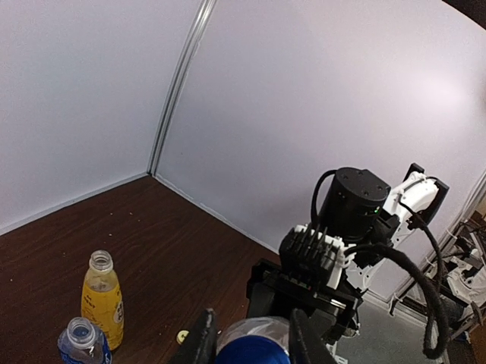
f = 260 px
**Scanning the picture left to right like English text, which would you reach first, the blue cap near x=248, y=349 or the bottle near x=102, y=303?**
the bottle

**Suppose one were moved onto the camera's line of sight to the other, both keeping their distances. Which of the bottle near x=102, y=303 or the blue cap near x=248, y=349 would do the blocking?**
the blue cap

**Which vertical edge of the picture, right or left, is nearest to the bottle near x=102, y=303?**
left

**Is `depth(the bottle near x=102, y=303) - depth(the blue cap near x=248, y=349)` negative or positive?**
positive

